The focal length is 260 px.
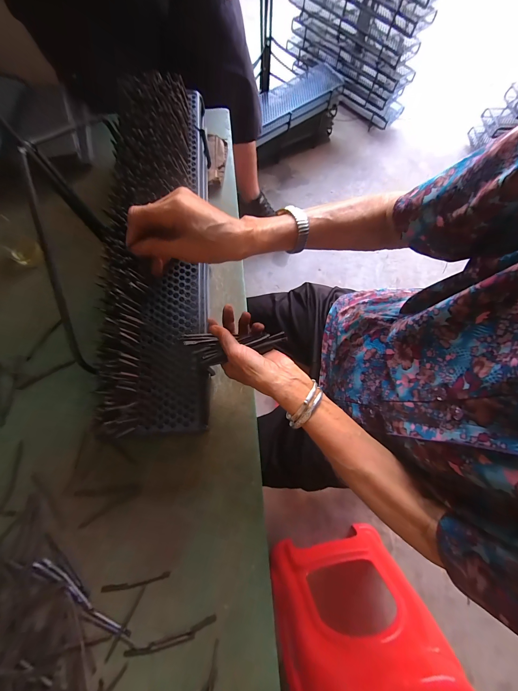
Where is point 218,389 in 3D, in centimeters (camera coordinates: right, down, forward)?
(-7.1, 7.6, 44.9)

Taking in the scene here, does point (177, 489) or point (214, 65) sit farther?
point (214, 65)

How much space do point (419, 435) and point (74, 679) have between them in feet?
1.799

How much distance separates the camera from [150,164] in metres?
0.406

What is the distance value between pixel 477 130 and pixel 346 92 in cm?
72.8

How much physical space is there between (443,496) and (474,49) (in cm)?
185.8

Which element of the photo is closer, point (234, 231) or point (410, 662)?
point (234, 231)

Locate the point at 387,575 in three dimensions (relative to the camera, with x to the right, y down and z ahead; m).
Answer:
(0.356, 0.637, 0.721)

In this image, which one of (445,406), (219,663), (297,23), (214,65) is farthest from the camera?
(297,23)

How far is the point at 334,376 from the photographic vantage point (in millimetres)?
467

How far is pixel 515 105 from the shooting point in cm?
122.0

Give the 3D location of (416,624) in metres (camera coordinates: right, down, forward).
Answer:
(0.350, 0.618, 0.577)

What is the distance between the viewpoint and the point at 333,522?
0.911m

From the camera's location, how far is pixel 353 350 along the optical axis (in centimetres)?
41.8

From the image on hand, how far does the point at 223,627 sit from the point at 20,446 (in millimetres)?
417

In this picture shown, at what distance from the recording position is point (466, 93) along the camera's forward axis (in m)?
1.285

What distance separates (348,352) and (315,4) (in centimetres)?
193.5

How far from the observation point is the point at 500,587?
0.203 meters

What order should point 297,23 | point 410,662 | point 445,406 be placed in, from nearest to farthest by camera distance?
1. point 445,406
2. point 410,662
3. point 297,23

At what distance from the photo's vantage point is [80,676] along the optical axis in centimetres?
34.9

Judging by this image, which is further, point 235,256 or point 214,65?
point 214,65

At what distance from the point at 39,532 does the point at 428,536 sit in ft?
1.706

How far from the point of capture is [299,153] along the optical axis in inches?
54.60
